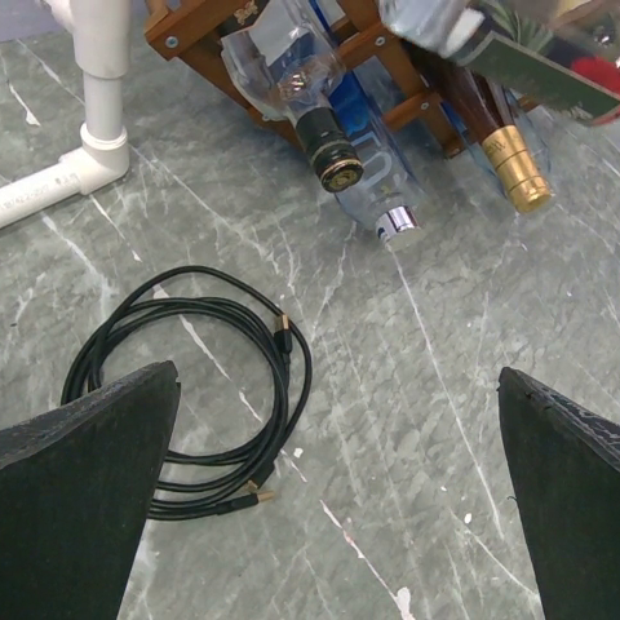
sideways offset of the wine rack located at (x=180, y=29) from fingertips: 0.107 m left.
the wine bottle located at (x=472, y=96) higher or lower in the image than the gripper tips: Higher.
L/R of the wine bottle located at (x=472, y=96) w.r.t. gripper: Right.
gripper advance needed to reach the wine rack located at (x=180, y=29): 0.270 m.
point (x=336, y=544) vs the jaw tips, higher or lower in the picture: Lower.
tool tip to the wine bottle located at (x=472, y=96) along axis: 0.328 m.
